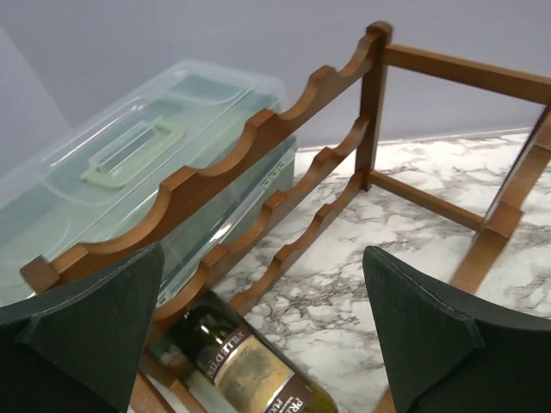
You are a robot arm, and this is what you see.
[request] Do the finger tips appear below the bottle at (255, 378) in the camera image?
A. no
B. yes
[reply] A
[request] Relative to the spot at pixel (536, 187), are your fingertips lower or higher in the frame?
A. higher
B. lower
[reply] B
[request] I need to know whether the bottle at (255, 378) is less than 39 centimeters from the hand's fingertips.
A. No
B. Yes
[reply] B
